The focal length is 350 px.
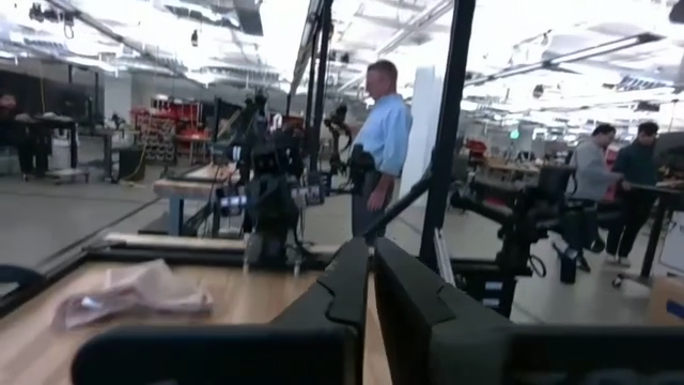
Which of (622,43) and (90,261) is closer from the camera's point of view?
(90,261)

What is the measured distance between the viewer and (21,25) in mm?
4319

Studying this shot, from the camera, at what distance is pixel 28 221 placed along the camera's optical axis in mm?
3138

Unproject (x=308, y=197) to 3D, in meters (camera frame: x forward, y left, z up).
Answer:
(0.619, 0.065, -0.002)

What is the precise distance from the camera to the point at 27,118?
14.369ft

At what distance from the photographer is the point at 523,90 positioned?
4656 mm

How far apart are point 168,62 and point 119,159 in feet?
4.953

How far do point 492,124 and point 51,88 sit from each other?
591.6 cm

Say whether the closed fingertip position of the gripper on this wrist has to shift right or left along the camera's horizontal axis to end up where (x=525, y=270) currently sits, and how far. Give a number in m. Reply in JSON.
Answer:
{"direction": "right", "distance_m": 0.450}

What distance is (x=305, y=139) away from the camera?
2.156 feet

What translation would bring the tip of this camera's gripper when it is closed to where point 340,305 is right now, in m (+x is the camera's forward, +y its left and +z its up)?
(-0.045, 0.011, -0.001)

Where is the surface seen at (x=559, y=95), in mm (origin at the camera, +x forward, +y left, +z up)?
(4614, -2888, 1352)

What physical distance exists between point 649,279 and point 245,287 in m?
4.459

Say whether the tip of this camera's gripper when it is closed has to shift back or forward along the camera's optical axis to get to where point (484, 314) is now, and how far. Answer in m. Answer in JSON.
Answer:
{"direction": "back", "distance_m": 0.048}

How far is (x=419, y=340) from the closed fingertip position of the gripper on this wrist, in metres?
0.046

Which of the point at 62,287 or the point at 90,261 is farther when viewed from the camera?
the point at 90,261

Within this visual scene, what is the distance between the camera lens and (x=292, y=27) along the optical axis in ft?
13.667

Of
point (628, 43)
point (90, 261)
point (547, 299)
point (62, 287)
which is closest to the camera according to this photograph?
point (62, 287)

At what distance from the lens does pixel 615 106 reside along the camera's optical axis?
4.550m

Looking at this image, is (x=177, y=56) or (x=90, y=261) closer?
(x=90, y=261)

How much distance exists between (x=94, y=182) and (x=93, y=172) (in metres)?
0.161

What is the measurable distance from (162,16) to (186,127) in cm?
141.9

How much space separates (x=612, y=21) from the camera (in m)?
3.749

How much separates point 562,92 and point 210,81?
4768 mm

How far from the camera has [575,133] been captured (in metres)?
4.678

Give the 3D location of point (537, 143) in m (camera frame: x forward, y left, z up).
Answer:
(4.569, -2.554, 0.696)

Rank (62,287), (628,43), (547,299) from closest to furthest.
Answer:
(62,287)
(547,299)
(628,43)
